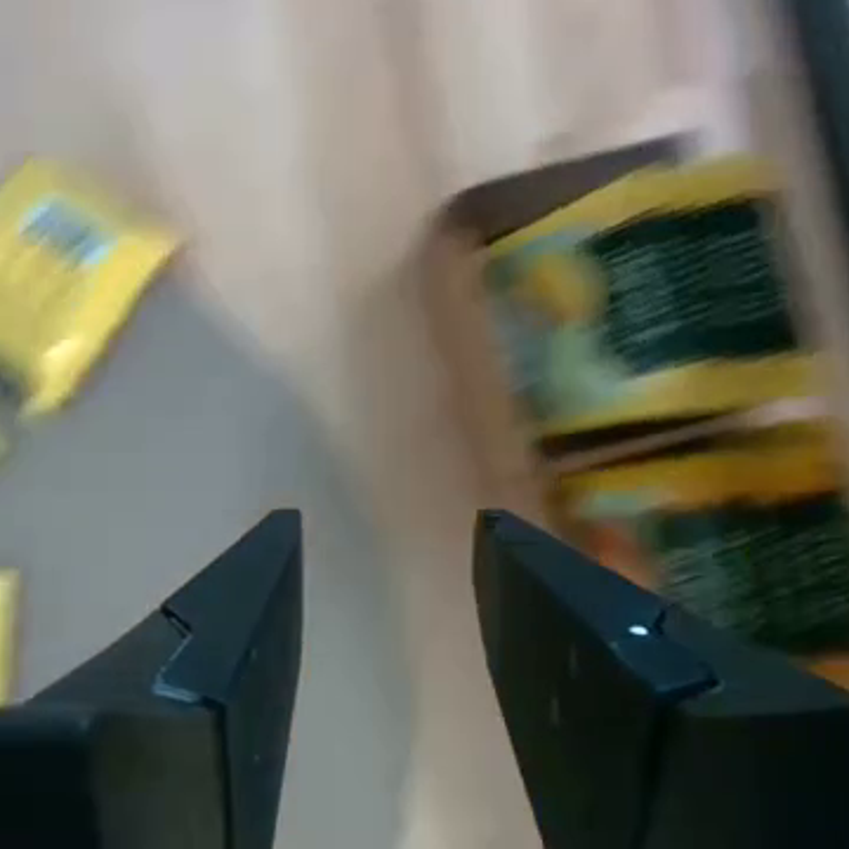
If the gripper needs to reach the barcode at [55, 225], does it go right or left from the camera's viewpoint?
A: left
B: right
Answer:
A
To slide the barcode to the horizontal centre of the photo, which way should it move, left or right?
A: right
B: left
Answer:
A
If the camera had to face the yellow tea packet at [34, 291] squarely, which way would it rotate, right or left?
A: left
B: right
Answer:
A
